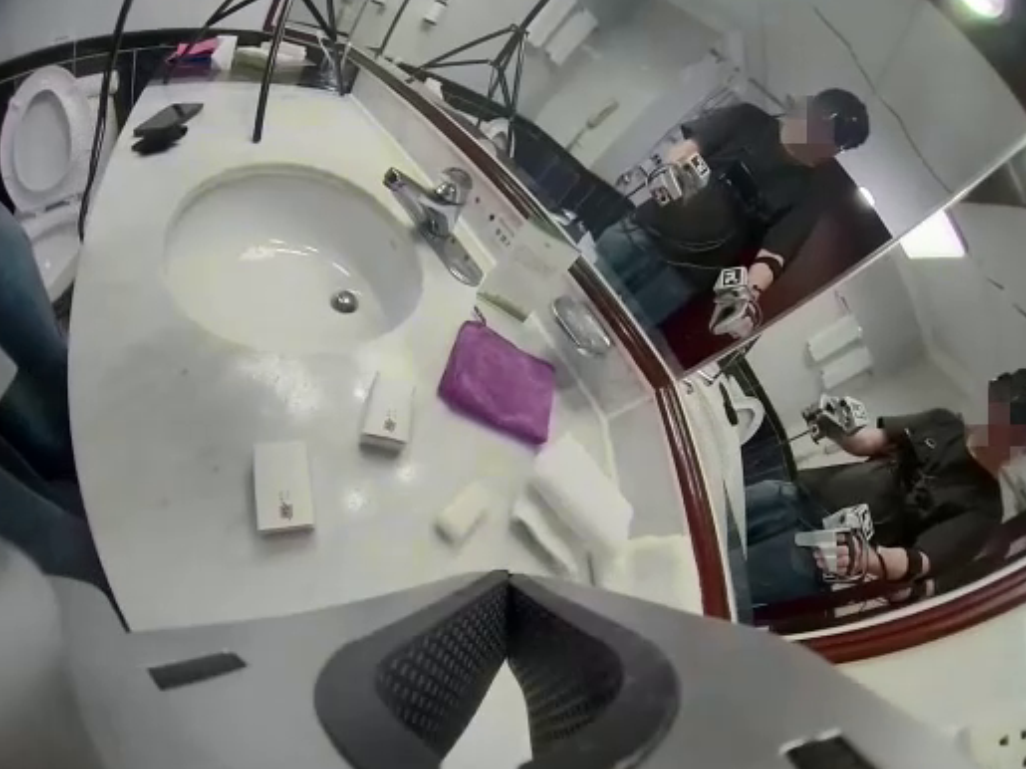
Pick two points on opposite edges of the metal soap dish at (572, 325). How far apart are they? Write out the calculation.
True size ~ 10.9 cm
Edges: (557, 297), (605, 353)
Size in pixels = sqrt((605 - 557)**2 + (353 - 297)**2) = 74 px
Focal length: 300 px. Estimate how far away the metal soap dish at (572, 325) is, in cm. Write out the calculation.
Depth = focal length * true size / size in pixels = 300 * 10.9 / 74 = 44.2 cm
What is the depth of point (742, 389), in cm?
180.4
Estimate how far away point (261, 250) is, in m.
0.382
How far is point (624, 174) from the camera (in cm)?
171.1
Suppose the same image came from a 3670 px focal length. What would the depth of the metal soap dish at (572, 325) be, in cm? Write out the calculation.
Depth = focal length * true size / size in pixels = 3670 * 10.9 / 74 = 540.6 cm
